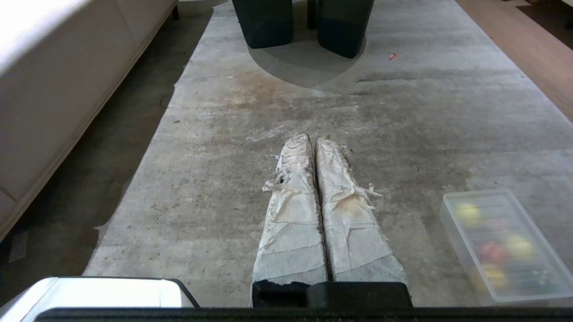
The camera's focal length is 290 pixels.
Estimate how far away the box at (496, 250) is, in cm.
68.0
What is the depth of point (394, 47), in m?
1.40
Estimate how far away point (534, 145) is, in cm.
94.2
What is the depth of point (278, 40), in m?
1.44
